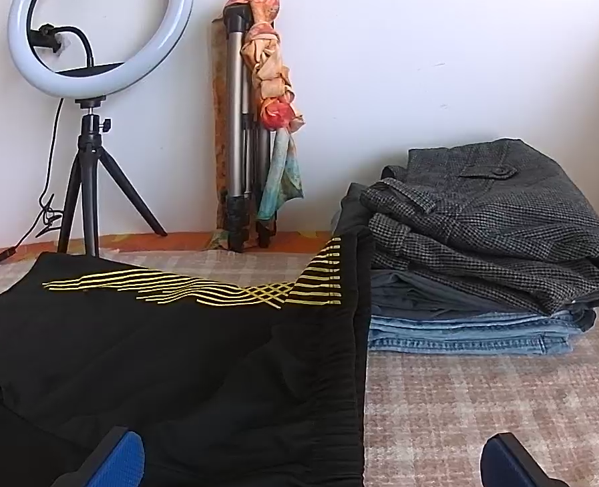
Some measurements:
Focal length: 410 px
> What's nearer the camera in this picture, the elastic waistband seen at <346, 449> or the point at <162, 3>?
The elastic waistband seen at <346, 449>.
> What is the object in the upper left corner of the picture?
A ring light on a tripod
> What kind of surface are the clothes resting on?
A plaid cloth cover
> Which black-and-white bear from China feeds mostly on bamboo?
The giant panda
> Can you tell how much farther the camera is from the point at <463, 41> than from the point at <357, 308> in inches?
7.0 inches.
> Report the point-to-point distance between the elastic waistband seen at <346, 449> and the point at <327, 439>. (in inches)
0.5 inches.
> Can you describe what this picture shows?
Folded clothes, including a black garment with yellow stripes, lie in front of a ring light and a folded tripod by a white wall.
